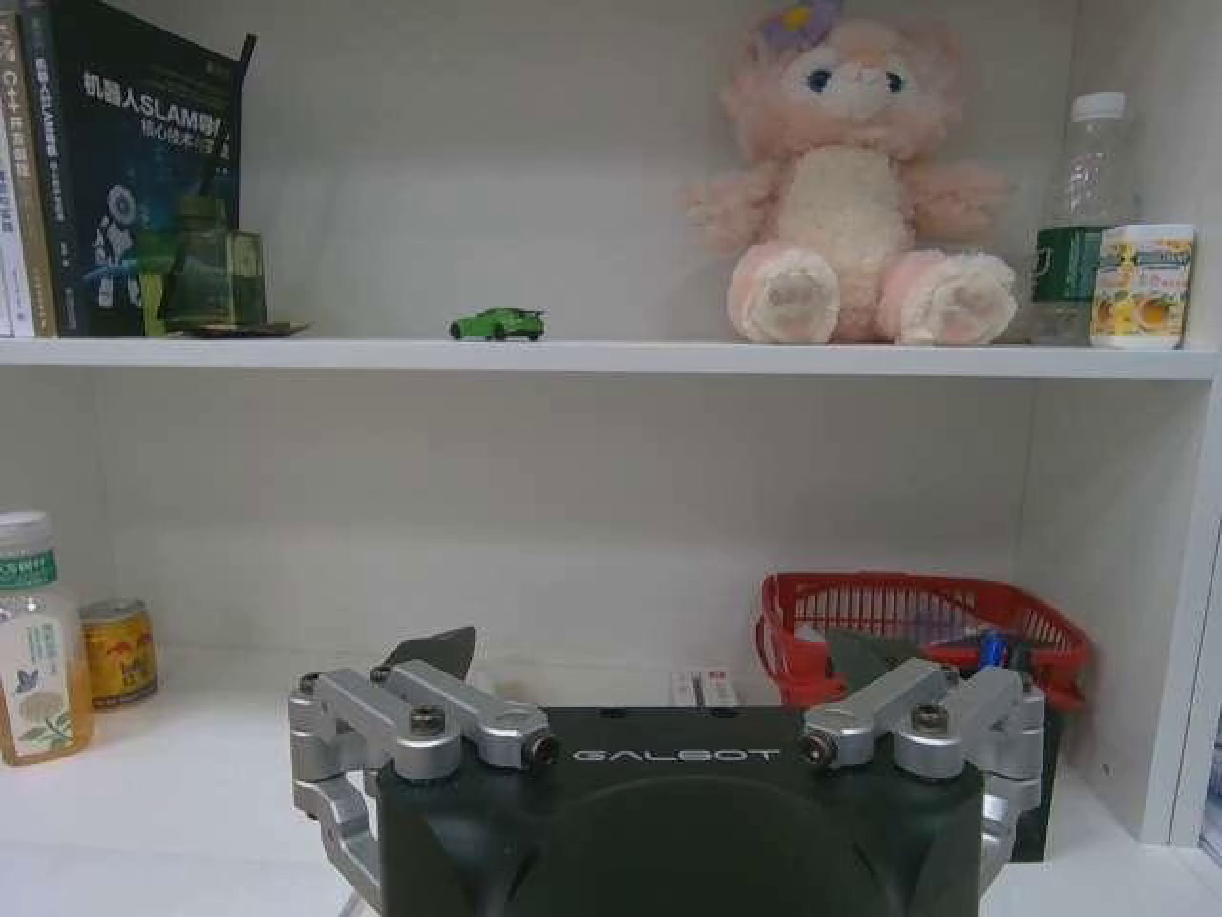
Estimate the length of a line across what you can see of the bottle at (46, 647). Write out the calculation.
True size ≈ 20.0 cm
Endpoints: (46, 516), (46, 759)
Size in the image = 759 − 516 = 243 px
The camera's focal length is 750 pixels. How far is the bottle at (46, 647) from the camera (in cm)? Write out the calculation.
Depth = focal length × true size / size in the image = 750 × 20.0 / 243 = 61.7 cm
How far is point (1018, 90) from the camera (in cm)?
65.8
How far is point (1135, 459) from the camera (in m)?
0.547
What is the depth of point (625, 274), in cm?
71.9
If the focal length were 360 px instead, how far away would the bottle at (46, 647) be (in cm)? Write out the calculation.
Depth = focal length × true size / size in the image = 360 × 20.0 / 243 = 29.6 cm
